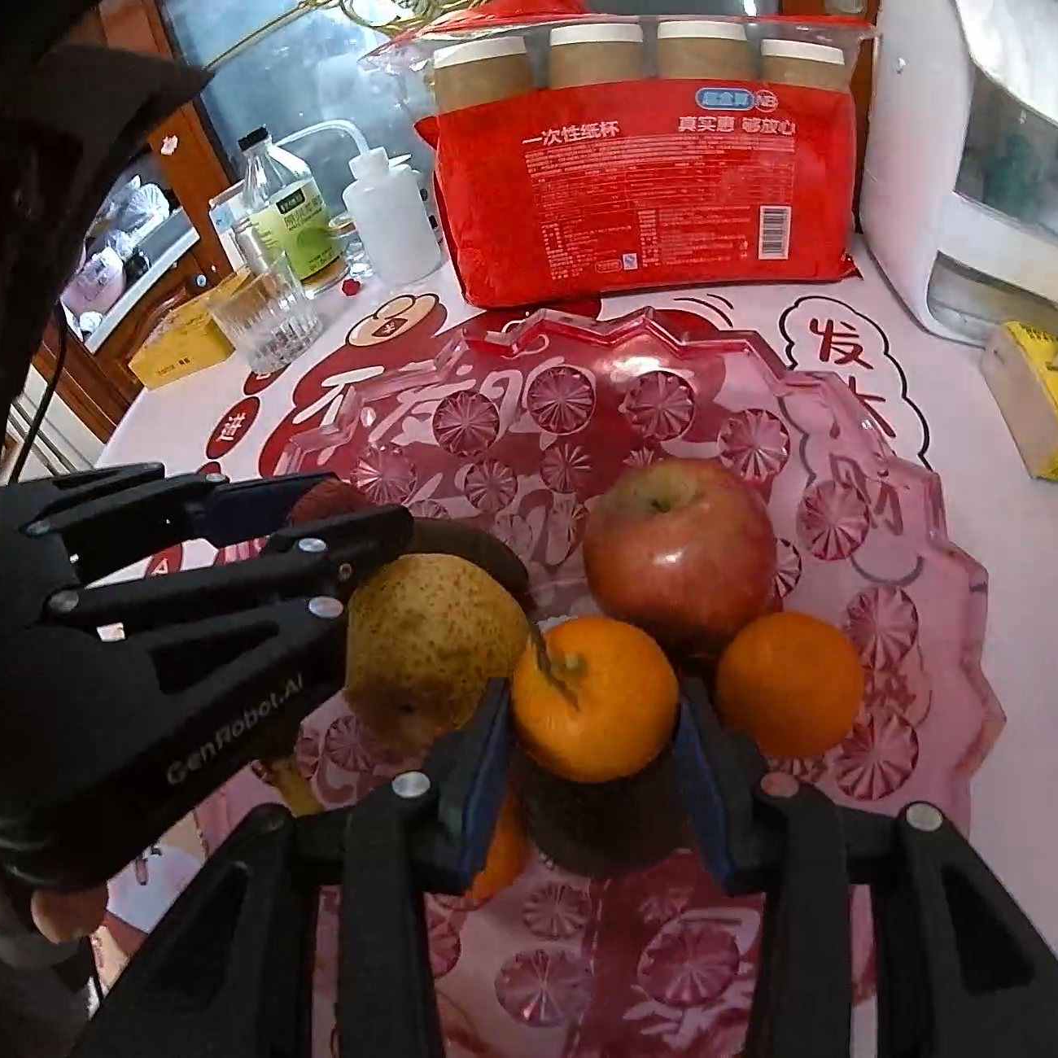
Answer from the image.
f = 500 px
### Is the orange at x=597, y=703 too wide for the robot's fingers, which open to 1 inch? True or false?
True.

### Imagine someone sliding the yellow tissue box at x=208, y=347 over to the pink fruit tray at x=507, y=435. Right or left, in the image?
Right.

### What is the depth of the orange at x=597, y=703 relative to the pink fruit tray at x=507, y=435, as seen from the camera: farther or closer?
Closer.

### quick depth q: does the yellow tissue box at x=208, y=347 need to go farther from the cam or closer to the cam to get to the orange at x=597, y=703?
Closer.

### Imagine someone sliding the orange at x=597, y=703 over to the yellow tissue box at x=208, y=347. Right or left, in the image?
Left.

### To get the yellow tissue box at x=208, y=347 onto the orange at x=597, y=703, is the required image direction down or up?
Down.

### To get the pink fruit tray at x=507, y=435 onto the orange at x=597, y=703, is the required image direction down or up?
Down.

